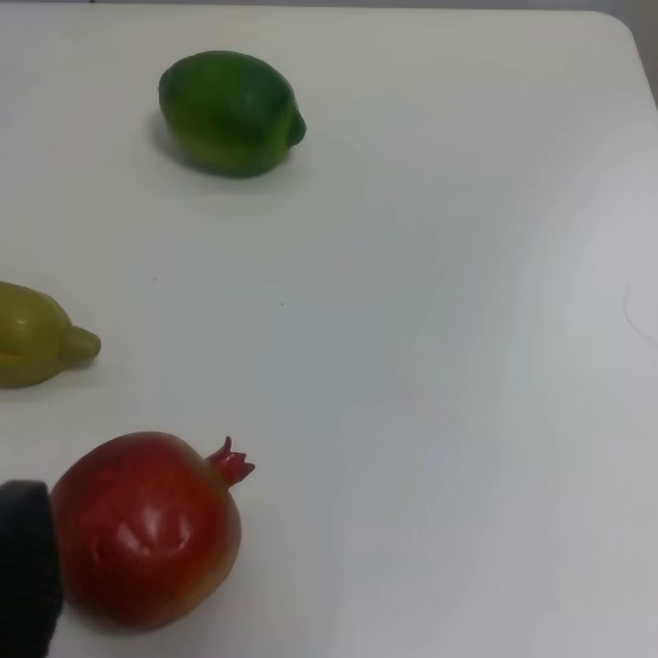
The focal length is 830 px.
**Question:** Please identify which of the corn cob and the pomegranate is nearest the camera.
**Answer:** the pomegranate

**Question:** I want to know how far the lime is from the camera.
**Answer:** 48.7 cm

**Question:** need width of the lime
**Answer:** 7.9 cm

